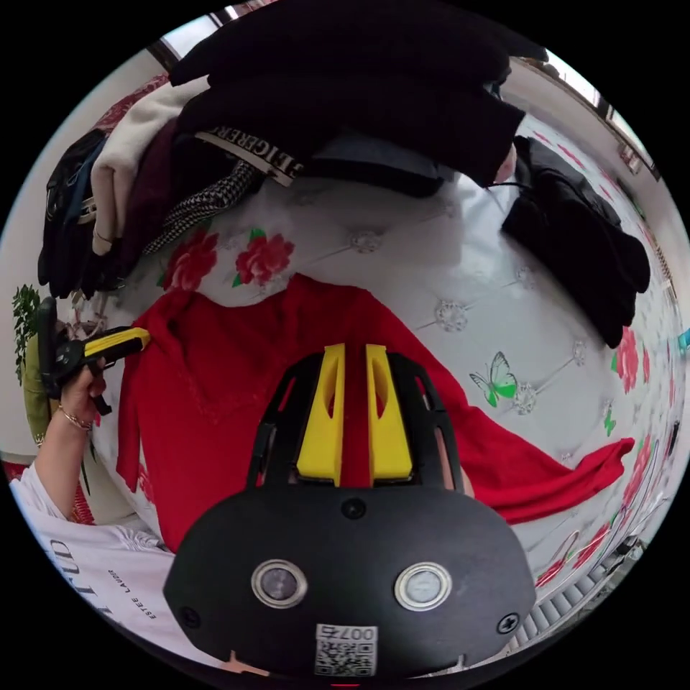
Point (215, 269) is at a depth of 22 centimeters.
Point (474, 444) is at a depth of 14 centimeters.
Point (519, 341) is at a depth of 15 centimeters.
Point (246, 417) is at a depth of 18 centimeters.
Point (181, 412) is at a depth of 19 centimeters.
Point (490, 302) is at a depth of 16 centimeters.
